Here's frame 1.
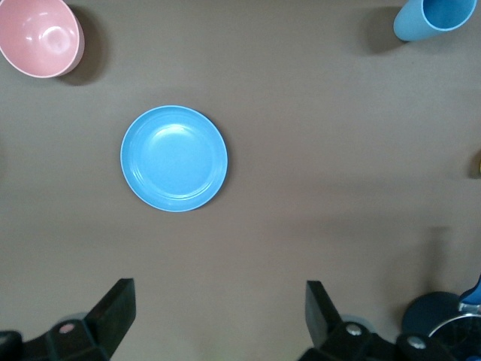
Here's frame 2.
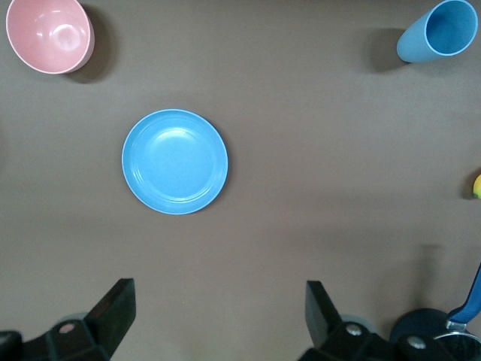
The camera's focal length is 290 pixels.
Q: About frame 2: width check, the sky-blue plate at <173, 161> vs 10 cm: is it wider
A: yes
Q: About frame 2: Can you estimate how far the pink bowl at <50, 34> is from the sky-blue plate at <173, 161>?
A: 31 cm
